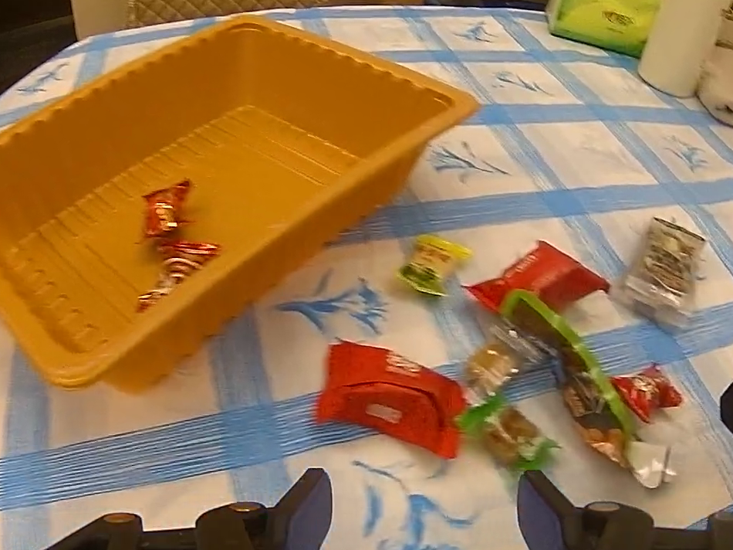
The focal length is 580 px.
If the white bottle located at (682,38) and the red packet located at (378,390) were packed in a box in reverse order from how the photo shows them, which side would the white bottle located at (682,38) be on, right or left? left
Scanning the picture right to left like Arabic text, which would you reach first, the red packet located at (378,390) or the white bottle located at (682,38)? the white bottle
